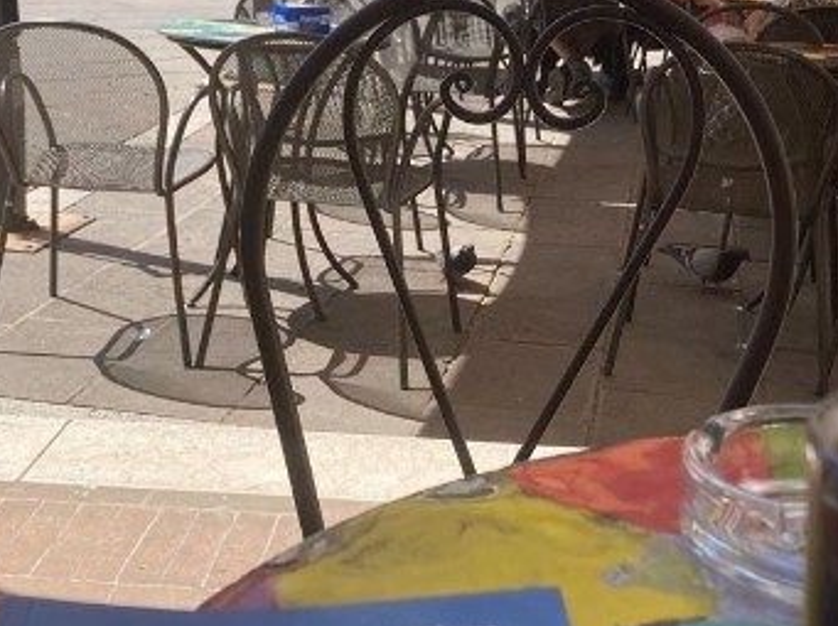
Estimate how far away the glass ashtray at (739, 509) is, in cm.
96.6
